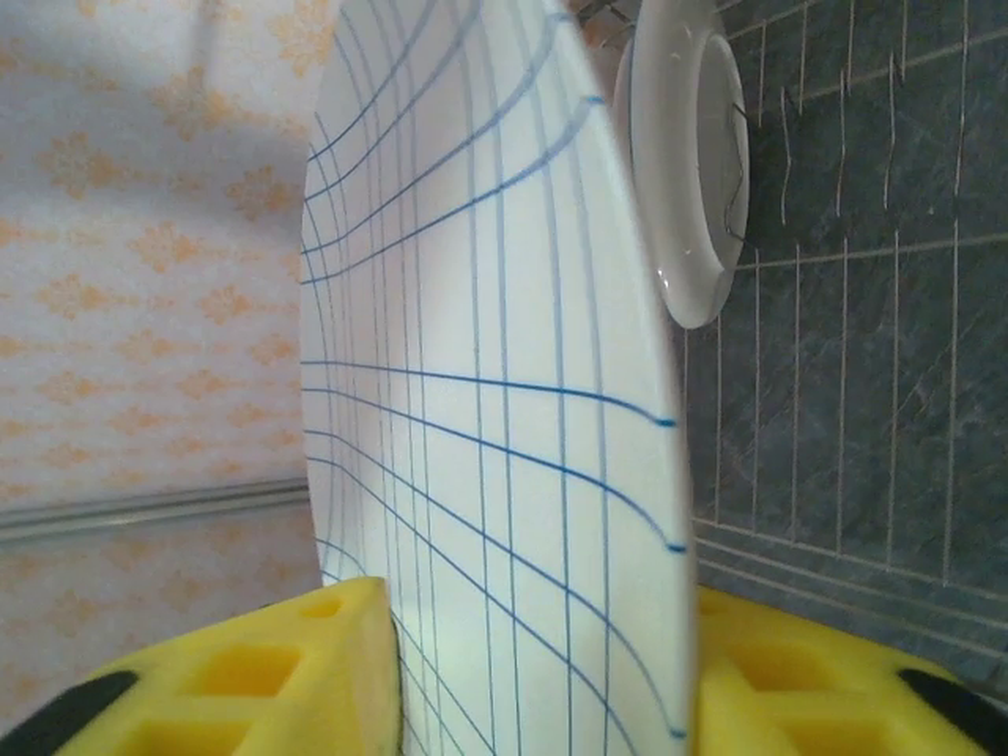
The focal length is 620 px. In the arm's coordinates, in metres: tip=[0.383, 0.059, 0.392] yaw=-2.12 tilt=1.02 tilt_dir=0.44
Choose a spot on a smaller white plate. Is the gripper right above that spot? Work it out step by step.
Smaller white plate: at (693, 175)
Going straight down, the gripper lands: right of the picture
Error right in the picture ~ -0.117 m
Error up in the picture ~ 0.143 m
Picture right, in the arm's axes = (cos(yaw), sin(yaw)) = (cos(-2.12), sin(-2.12)) = (-0.522, -0.853)
Picture up, in the arm's axes = (-sin(yaw), cos(yaw)) = (0.853, -0.522)
Move = error right * picture right + error up * picture up = -0.117 * (-0.522, -0.853) + 0.143 * (0.853, -0.522) = (0.183, 0.025) m
New position = tip + move = (0.383, 0.059) + (0.183, 0.025) = (0.566, 0.084) m
Length of the move = sqrt(0.183**2 + 0.025**2) = 0.185 m
Lined up (within 0.02 m)? 0.185 >= 0.02, so no
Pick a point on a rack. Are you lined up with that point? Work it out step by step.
Rack: at (851, 315)
Going straight down, the gripper lands: right of the picture
Error right in the picture ~ -0.117 m
Error up in the picture ~ 0.084 m
Picture right, in the arm's axes = (cos(yaw), sin(yaw)) = (cos(-2.12), sin(-2.12)) = (-0.522, -0.853)
Picture up, in the arm's axes = (-sin(yaw), cos(yaw)) = (0.853, -0.522)
Move = error right * picture right + error up * picture up = -0.117 * (-0.522, -0.853) + 0.084 * (0.853, -0.522) = (0.133, 0.056) m
New position = tip + move = (0.383, 0.059) + (0.133, 0.056) = (0.516, 0.115) m
Length of the move = sqrt(0.133**2 + 0.056**2) = 0.144 m
Lined up (within 0.02 m)? 0.144 >= 0.02, so no
